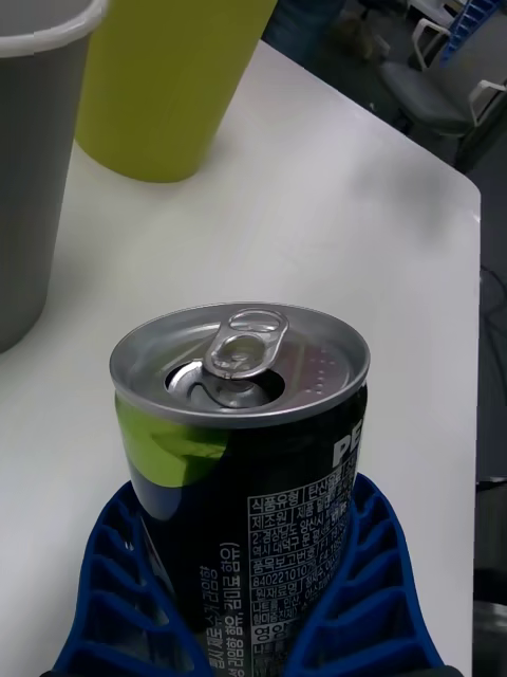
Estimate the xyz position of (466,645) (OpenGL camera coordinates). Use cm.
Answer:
(16.7, -23.7, -32.1)

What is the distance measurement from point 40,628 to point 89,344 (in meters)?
0.189

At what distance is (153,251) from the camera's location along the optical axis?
411mm

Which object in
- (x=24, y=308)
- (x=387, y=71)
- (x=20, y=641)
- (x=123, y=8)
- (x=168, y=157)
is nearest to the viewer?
(x=20, y=641)

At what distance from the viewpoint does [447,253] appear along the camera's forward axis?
2.090 ft

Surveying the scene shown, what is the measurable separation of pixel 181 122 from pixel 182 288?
166mm

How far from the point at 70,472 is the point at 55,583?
0.214ft

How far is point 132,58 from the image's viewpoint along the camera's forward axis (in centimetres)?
35.0

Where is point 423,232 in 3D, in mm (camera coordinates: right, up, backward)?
(267, 169, -645)

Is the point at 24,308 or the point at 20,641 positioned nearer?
the point at 20,641

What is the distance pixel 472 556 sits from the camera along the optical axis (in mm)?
366

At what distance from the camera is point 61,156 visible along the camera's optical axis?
0.742ft

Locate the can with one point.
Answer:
(249, 467)

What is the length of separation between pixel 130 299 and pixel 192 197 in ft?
0.564

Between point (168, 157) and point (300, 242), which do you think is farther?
point (300, 242)

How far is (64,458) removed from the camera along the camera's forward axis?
281mm

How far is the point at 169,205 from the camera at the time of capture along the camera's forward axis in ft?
1.491

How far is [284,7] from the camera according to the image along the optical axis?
1023 millimetres
